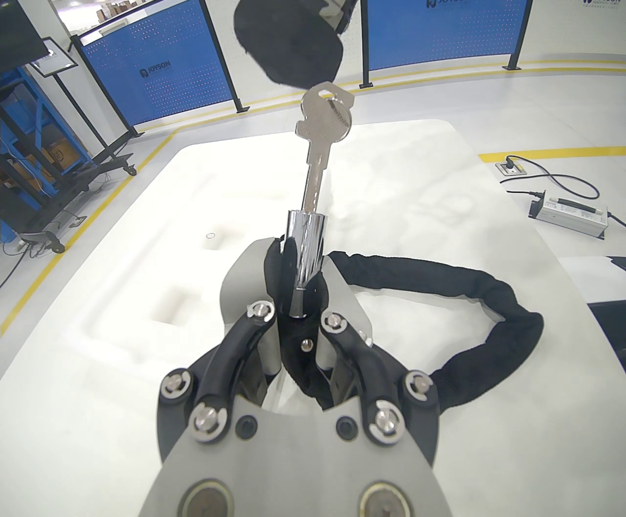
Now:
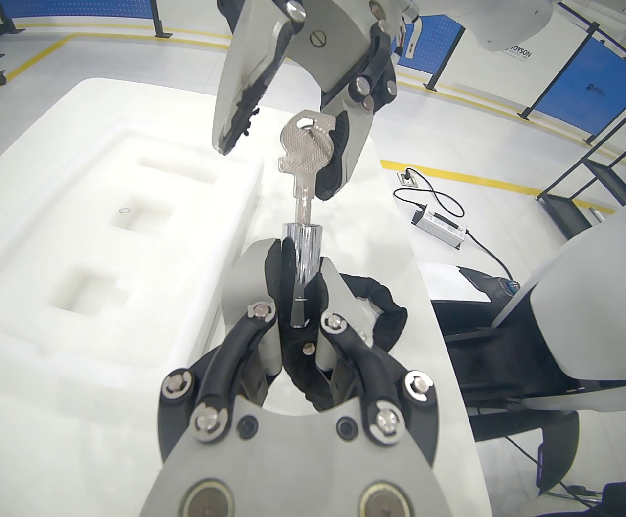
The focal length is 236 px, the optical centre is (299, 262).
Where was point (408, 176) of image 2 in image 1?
[510, 164]
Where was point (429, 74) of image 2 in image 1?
[507, 55]
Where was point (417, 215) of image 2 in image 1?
[534, 206]
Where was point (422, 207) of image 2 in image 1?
[540, 196]
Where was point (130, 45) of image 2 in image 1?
[220, 125]
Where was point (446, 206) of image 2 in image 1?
[571, 189]
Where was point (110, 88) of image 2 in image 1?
[201, 150]
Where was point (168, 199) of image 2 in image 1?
[245, 220]
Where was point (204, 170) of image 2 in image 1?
[275, 191]
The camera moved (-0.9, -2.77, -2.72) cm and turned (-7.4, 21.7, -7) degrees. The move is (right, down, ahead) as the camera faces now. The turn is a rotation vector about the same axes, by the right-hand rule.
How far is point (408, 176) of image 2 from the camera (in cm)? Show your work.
Match in image 1: (510, 164)
Lens distortion: too large to triangulate
Depth by eye ≈ 155.8 cm
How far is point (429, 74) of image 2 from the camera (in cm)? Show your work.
Match in image 1: (507, 55)
Lens distortion: too large to triangulate
Depth by eye ≈ 256.7 cm
